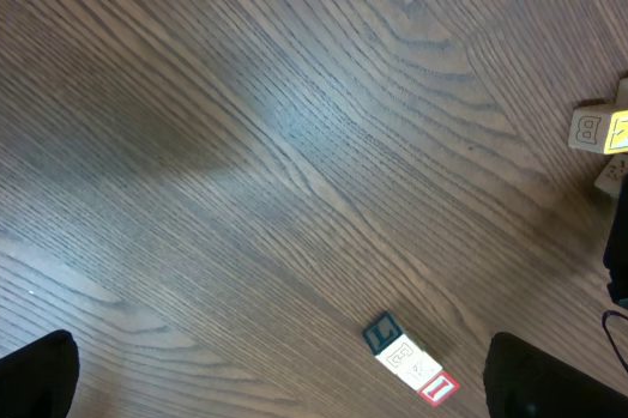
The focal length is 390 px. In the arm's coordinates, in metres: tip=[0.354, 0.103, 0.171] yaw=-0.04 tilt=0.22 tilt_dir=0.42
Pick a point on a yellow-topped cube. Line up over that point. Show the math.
Yellow-topped cube: at (608, 125)
Spot straight below the gripper: (222, 174)
Offset right in the image ≈ 0.264 m
Offset up in the image ≈ 0.033 m
Image right, in the arm's axes = (cos(yaw), sin(yaw)) = (cos(-0.04), sin(-0.04)) = (0.999, -0.040)
Image up, in the arm's axes = (-sin(yaw), cos(yaw)) = (0.040, 0.999)
Move = offset right × image right + offset up × image up = 0.264 × (0.999, -0.040) + 0.033 × (0.040, 0.999) = (0.265, 0.022) m
Target = tip + move = (0.354, 0.103) + (0.265, 0.022) = (0.619, 0.125) m
Length of the move = √(0.265² + 0.022²) = 0.266 m
Lined up already (within 0.02 m)? 0.266 ≥ 0.02, so no
